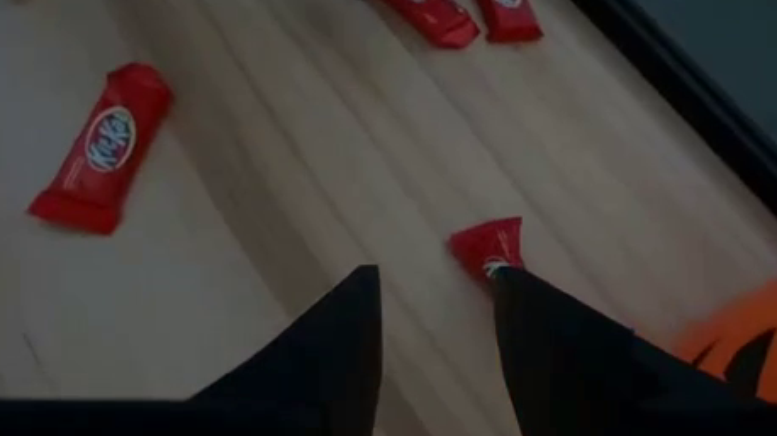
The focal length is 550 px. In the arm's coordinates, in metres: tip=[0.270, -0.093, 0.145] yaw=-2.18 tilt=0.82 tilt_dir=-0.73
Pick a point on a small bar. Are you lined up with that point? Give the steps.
Small bar: at (489, 245)
Where the gripper would land if lowered vertically: (373, 388)
Gap right in the image ≈ 0.055 m
Gap up in the image ≈ 0.066 m
Image right, in the arm's axes = (cos(yaw), sin(yaw)) = (cos(-2.18), sin(-2.18)) = (-0.572, -0.820)
Image up, in the arm's axes = (-sin(yaw), cos(yaw)) = (0.820, -0.572)
Move = gap right · image right + gap up · image up = 0.055 · (-0.572, -0.820) + 0.066 · (0.820, -0.572) = (0.023, -0.083) m
Goal = tip + move = (0.270, -0.093) + (0.023, -0.083) = (0.293, -0.176) m
Distance to move = √(0.023² + (-0.083)²) = 0.086 m
Lined up (within 0.02 m)? 0.086 ≥ 0.02, so no
